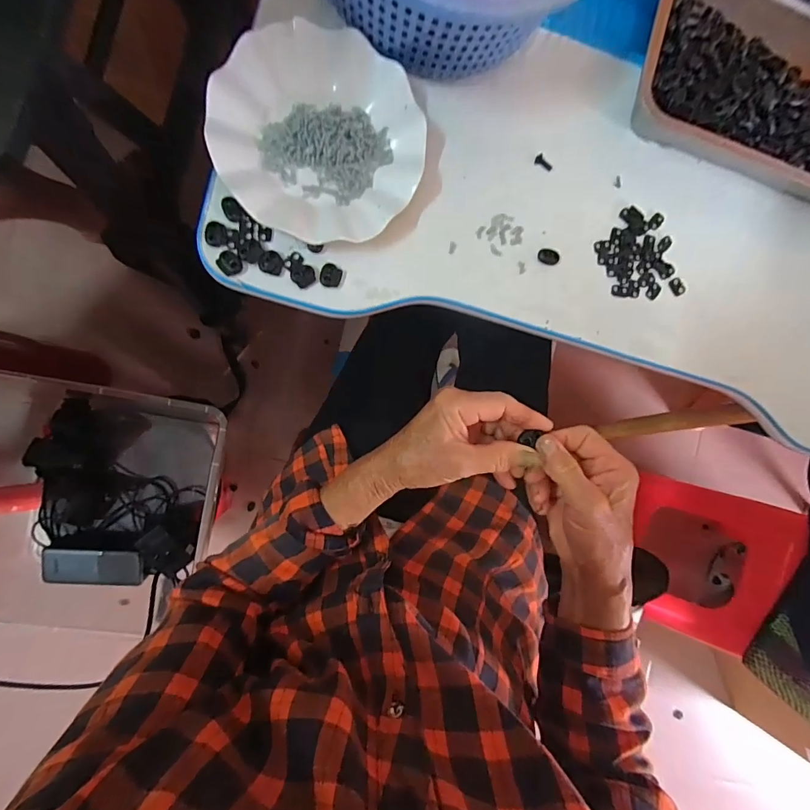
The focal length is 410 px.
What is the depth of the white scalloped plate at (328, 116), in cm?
36.6
